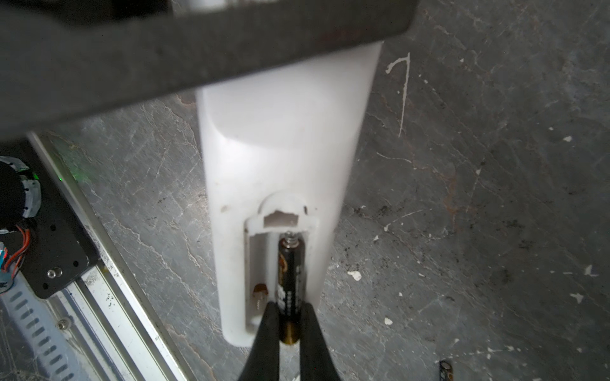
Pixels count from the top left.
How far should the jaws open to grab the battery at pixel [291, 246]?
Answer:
10 millimeters
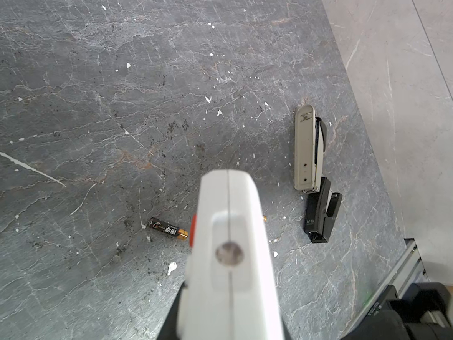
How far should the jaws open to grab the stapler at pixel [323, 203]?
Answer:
53 millimeters
